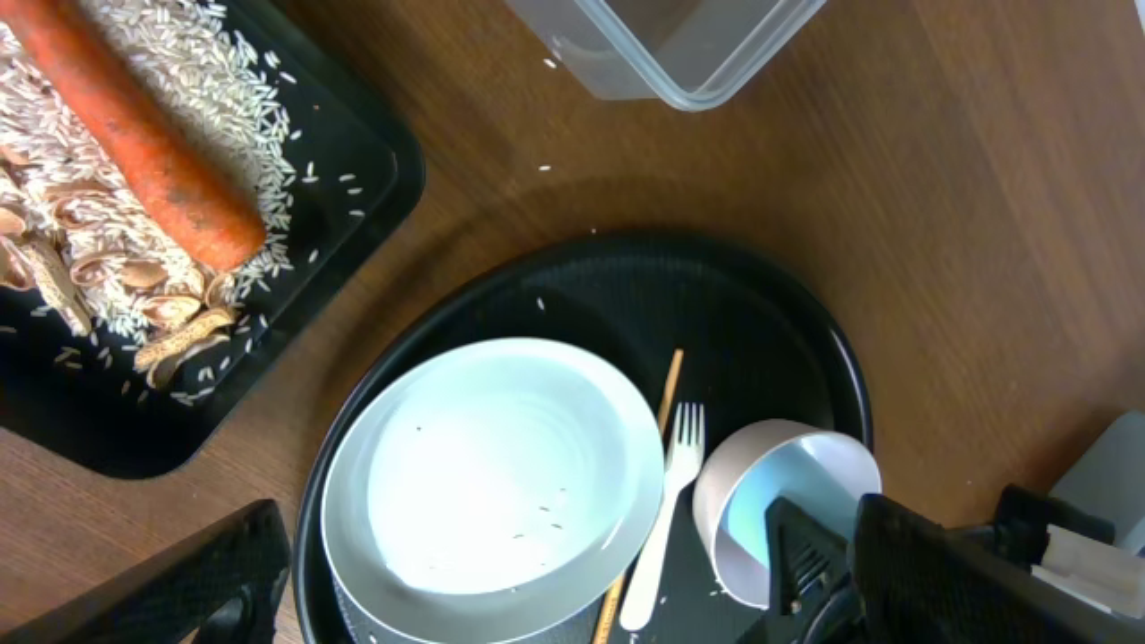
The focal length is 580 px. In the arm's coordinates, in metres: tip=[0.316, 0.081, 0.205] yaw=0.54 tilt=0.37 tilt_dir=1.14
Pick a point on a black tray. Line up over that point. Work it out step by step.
Black tray: at (129, 439)
Where the gripper would land: (441, 288)
Gap right in the image: about -0.142 m
Gap up in the image: about -0.062 m
Image right, in the arm's axes = (cos(yaw), sin(yaw)) = (cos(0.54), sin(0.54)) = (0.858, 0.514)
Image up, in the arm's axes = (-sin(yaw), cos(yaw)) = (-0.514, 0.858)
Move = gap right * image right + gap up * image up = -0.142 * (0.858, 0.514) + (-0.062) * (-0.514, 0.858) = (-0.090, -0.126) m
New position = tip + move = (0.316, 0.081) + (-0.090, -0.126) = (0.226, -0.045) m
Length of the move = sqrt((-0.090)^2 + (-0.126)^2) = 0.155 m
Lined up to begin with (within 0.02 m)? 0.155 >= 0.02, so no
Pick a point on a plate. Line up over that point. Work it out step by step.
Plate: at (491, 494)
Where the gripper would land: (441, 288)
Gap right in the image: about 0.022 m
Gap up in the image: about -0.121 m
Image right, in the arm's axes = (cos(yaw), sin(yaw)) = (cos(0.54), sin(0.54)) = (0.858, 0.514)
Image up, in the arm's axes = (-sin(yaw), cos(yaw)) = (-0.514, 0.858)
Move = gap right * image right + gap up * image up = 0.022 * (0.858, 0.514) + (-0.121) * (-0.514, 0.858) = (0.081, -0.093) m
New position = tip + move = (0.316, 0.081) + (0.081, -0.093) = (0.397, -0.012) m
Length of the move = sqrt(0.081^2 + (-0.093)^2) = 0.123 m
Lined up to begin with (within 0.02 m)? 0.123 >= 0.02, so no
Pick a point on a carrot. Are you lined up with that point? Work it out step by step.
Carrot: at (201, 211)
Where the gripper would land: (441, 288)
Gap right in the image: about -0.095 m
Gap up in the image: about 0.040 m
Image right, in the arm's axes = (cos(yaw), sin(yaw)) = (cos(0.54), sin(0.54)) = (0.858, 0.514)
Image up, in the arm's axes = (-sin(yaw), cos(yaw)) = (-0.514, 0.858)
Move = gap right * image right + gap up * image up = -0.095 * (0.858, 0.514) + 0.040 * (-0.514, 0.858) = (-0.102, -0.015) m
New position = tip + move = (0.316, 0.081) + (-0.102, -0.015) = (0.214, 0.066) m
Length of the move = sqrt((-0.102)^2 + (-0.015)^2) = 0.103 m
Lined up (within 0.02 m)? 0.103 >= 0.02, so no
